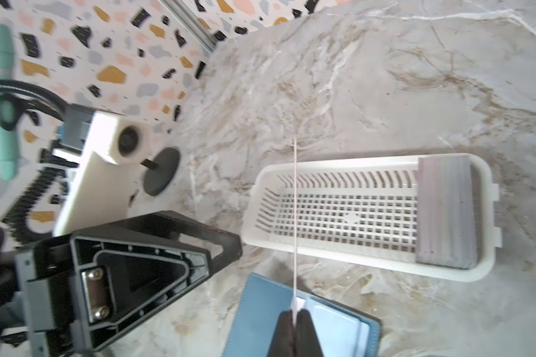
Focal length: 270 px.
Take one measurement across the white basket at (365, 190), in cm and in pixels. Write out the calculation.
Physical size ≈ 21.1 cm
Edges: (298, 218), (493, 217)
Size in the image = sqrt((493 - 298)^2 + (218 - 217)^2) = 195 px
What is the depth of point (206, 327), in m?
0.372
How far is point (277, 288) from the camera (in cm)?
30.8
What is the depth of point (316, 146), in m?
0.404
